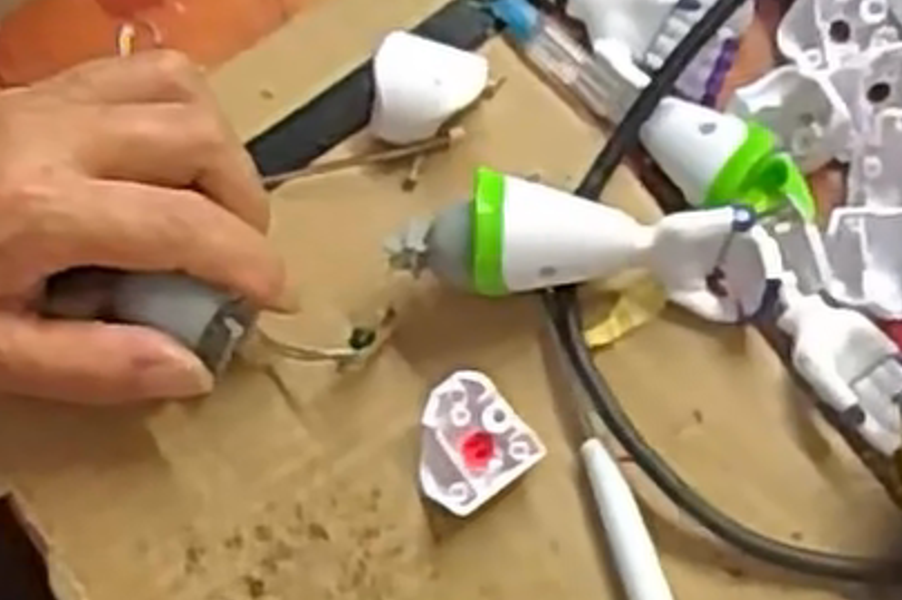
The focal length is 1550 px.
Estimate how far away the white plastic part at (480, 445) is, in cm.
42.2
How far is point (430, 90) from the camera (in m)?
0.44
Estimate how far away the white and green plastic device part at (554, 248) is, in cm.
42.1
